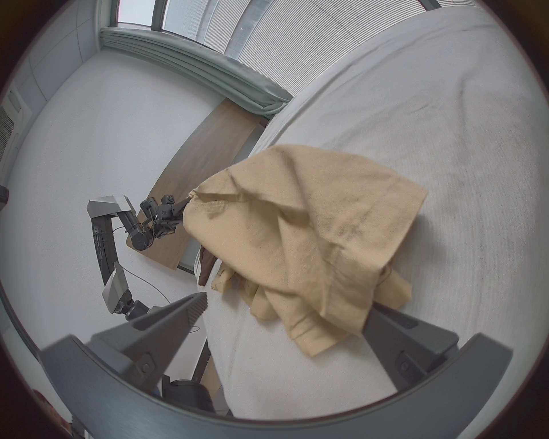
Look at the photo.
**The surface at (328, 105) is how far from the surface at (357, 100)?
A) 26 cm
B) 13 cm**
B

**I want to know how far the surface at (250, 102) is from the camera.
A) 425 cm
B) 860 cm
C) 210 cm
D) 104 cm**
D

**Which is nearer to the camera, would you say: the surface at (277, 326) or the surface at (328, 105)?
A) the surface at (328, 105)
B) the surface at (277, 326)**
B

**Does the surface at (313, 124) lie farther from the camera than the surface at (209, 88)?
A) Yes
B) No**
B

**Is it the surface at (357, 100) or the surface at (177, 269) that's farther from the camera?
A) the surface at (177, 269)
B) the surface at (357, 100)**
A

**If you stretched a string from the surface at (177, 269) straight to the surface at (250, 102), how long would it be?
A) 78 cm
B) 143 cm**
B

